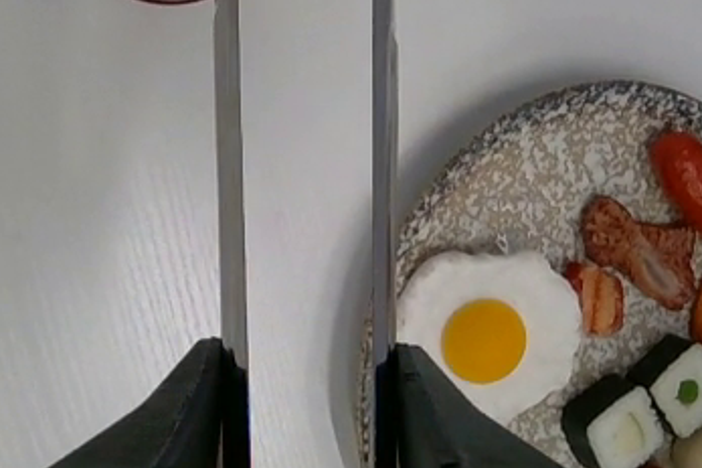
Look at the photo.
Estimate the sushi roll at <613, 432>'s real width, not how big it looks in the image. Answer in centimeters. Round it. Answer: Around 5cm across.
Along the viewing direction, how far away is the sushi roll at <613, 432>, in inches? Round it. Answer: Around 15in.
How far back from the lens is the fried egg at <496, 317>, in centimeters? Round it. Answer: 36cm from the camera.
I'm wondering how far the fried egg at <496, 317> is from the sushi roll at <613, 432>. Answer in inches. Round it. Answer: Around 4in.
